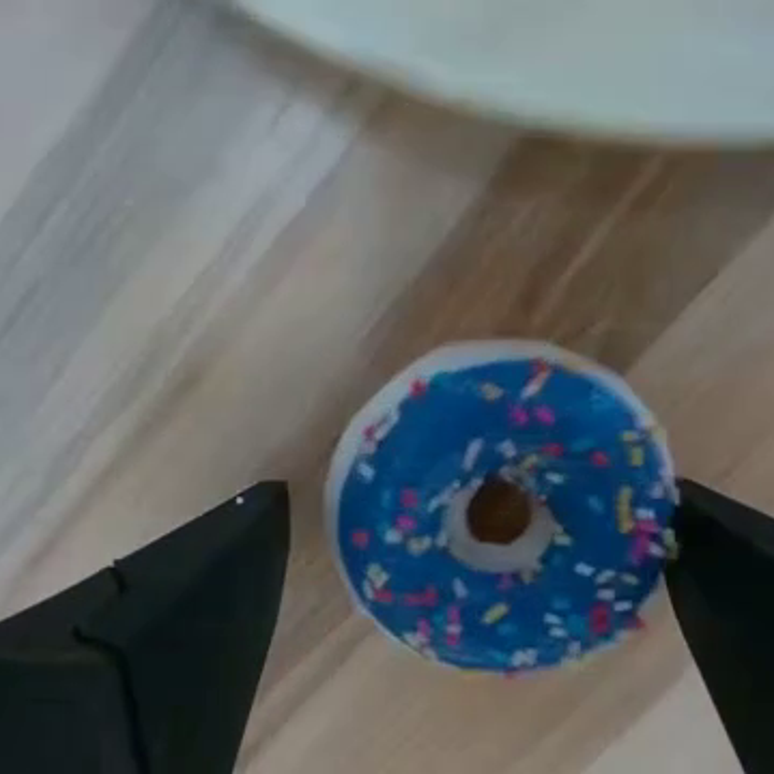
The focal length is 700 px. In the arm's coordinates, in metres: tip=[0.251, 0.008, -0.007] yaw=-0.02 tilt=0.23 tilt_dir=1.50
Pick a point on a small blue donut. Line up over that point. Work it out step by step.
Small blue donut: pixel (499, 536)
Where the gripper would land: (478, 515)
Error right in the image ~ 0.002 m
Error up in the image ~ 0.001 m
Image right, in the arm's axes = (cos(yaw), sin(yaw)) = (cos(-0.02), sin(-0.02)) = (1.000, -0.020)
Image up, in the arm's axes = (-sin(yaw), cos(yaw)) = (0.020, 1.000)
Move = error right * image right + error up * image up = 0.002 * (1.000, -0.020) + 0.001 * (0.020, 1.000) = (0.002, 0.001) m
Target = tip + move = (0.251, 0.008) + (0.002, 0.001) = (0.253, 0.009) m
Distance to move = sqrt(0.002**2 + 0.001**2) = 0.002 m
Already lined up (within 0.02 m)? 0.002 < 0.02, so yes
